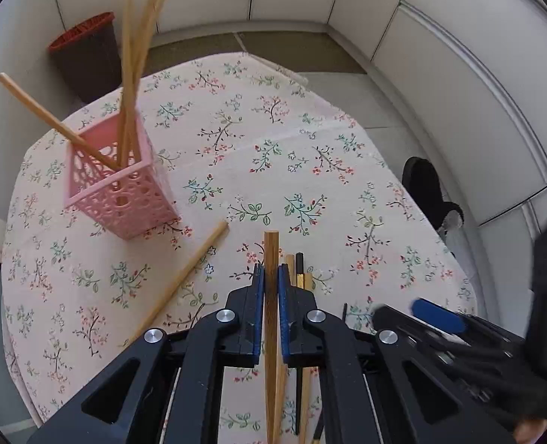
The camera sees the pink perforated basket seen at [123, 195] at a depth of 5.7 inches.
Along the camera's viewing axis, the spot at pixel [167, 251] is 8.2 inches out.
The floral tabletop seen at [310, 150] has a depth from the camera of 10.7 inches.
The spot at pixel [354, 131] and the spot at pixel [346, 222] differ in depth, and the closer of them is the spot at pixel [346, 222].
